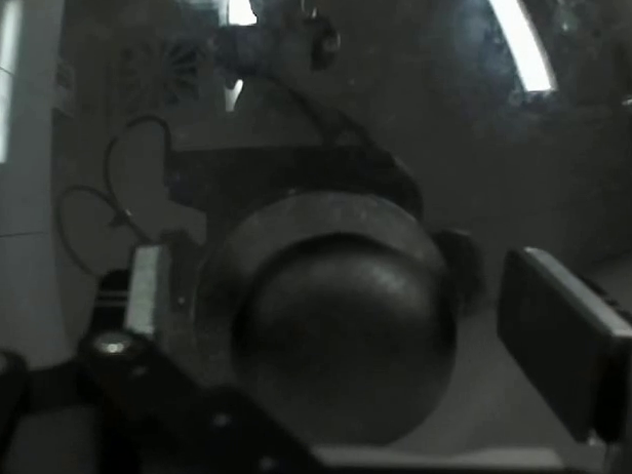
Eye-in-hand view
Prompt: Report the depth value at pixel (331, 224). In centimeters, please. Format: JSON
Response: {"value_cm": 17.7}

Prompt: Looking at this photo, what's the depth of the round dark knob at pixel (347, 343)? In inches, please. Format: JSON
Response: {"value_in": 6.7}

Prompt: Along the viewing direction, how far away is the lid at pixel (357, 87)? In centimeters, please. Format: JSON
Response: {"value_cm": 20.2}

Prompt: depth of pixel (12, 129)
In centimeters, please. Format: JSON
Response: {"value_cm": 19.4}

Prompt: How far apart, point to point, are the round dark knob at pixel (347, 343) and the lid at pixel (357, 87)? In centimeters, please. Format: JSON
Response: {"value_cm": 7.0}

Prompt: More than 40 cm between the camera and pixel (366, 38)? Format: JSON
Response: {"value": false}

